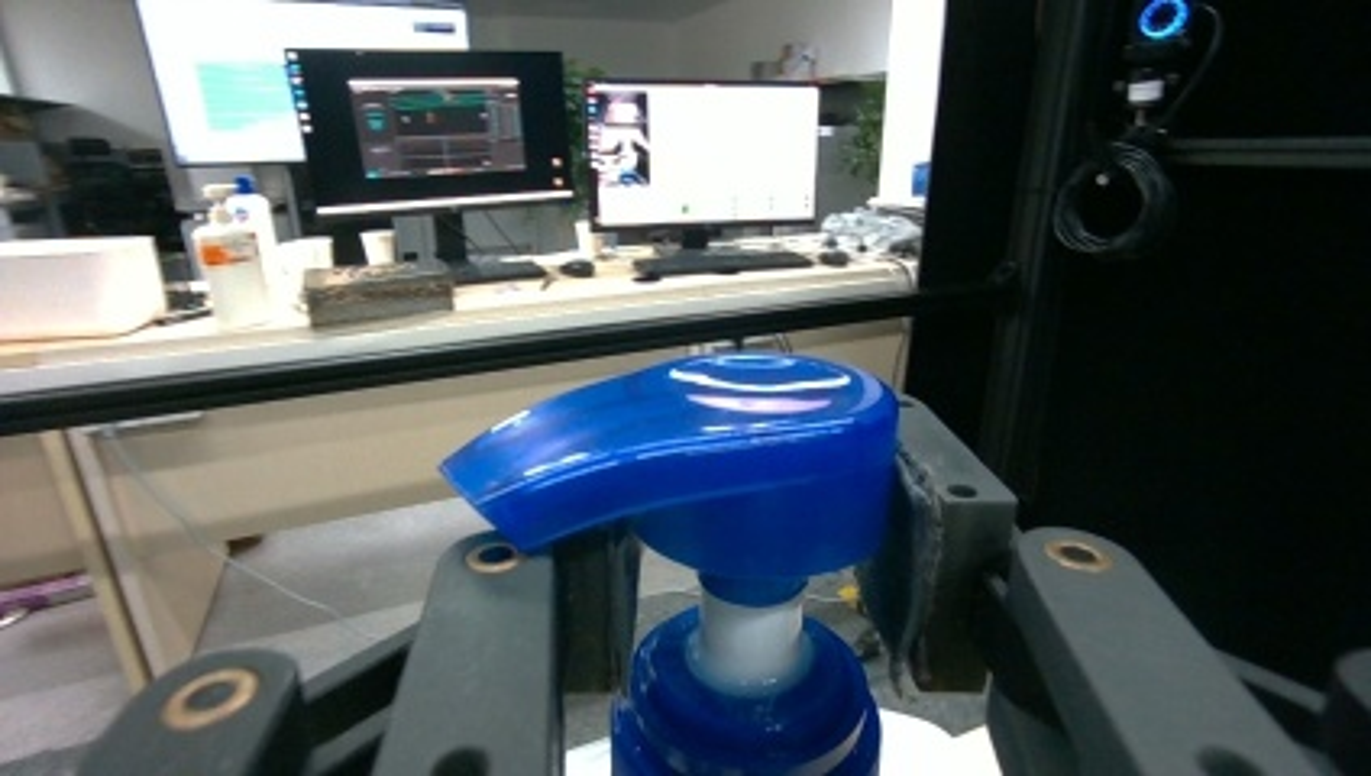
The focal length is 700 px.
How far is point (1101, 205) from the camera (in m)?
1.141
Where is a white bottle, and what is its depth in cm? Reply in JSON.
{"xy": [224, 240], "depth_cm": 119.1}
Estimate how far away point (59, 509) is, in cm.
117.8
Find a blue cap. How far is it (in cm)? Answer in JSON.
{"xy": [722, 447], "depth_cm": 7.4}
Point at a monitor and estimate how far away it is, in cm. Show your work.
Pixel: (703, 147)
Endpoints: (590, 163), (816, 163)
Size in pixels = 816 - 590 = 226 px
Real size ≈ 59.3 cm
Depth = focal length · real size / size in pixels = 700 · 59.3 / 226 = 183.7 cm
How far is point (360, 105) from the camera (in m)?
1.542
